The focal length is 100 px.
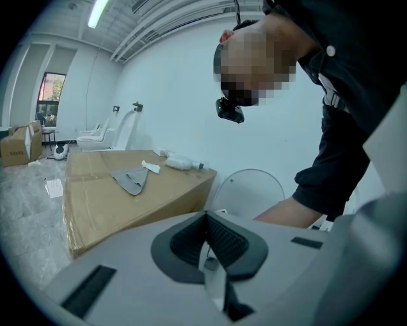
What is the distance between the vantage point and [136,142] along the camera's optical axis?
125.1 cm

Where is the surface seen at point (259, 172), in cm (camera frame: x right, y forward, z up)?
(28.1, 43.9, -4.4)

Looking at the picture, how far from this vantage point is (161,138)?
3.286 feet

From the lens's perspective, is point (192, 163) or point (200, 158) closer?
point (192, 163)

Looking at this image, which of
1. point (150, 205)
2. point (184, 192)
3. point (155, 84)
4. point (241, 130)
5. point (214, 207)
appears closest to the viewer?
point (150, 205)

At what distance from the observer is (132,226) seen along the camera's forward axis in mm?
185

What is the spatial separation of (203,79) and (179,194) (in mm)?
972

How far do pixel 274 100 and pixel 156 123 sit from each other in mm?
1166

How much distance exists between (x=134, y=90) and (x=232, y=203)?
220.9cm

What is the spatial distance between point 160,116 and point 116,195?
1.006 meters

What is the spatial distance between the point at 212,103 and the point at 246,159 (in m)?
0.528

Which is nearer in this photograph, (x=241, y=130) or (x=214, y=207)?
(x=214, y=207)

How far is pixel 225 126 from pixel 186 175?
456mm

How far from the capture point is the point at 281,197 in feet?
1.258

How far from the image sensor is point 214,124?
2.405 ft

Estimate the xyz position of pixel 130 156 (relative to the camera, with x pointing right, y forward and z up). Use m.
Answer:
(-0.475, 0.549, 0.043)

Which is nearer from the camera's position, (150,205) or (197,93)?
(150,205)

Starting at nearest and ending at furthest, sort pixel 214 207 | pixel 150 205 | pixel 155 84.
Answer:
pixel 150 205
pixel 214 207
pixel 155 84

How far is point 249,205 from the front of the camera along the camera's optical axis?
17.88 inches

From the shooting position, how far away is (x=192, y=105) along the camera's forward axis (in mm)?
806

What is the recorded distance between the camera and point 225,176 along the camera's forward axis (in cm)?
72.2

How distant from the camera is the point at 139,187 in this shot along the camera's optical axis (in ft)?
1.039

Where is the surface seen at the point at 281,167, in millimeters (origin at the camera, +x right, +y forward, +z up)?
(520, 546, -33)
